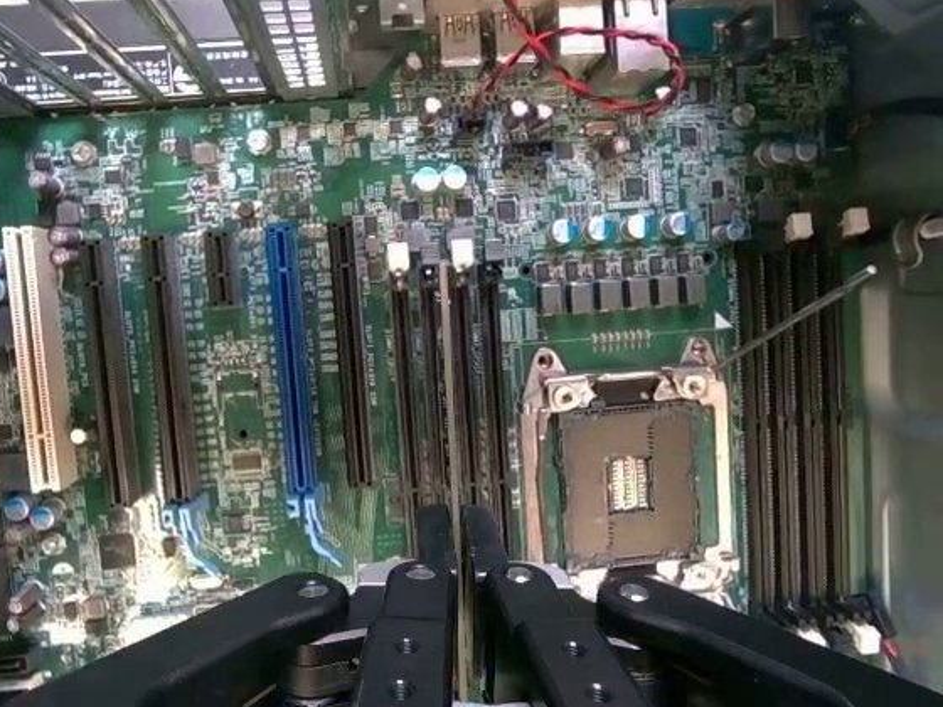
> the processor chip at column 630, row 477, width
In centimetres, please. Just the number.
4.8
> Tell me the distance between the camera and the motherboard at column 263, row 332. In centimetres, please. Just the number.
23.1
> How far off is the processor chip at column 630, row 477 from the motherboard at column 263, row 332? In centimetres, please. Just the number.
14.2
